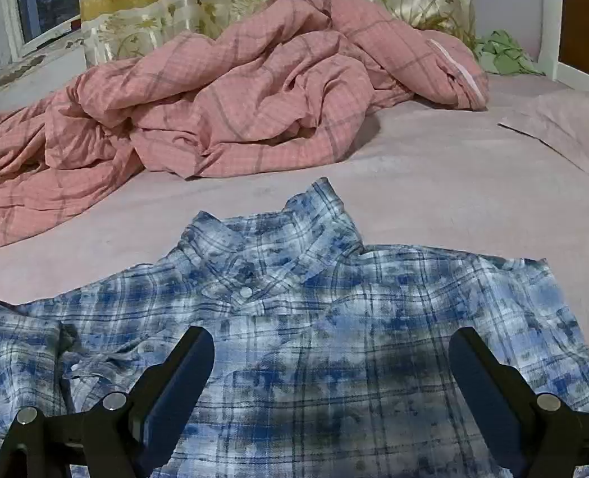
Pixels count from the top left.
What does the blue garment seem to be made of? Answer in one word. Fabric
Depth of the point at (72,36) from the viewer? Depth: 89.5 cm.
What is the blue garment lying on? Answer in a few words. A bed with a pale cover
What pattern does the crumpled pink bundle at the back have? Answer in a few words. A checked pattern with darker lines
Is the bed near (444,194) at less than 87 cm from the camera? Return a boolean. true
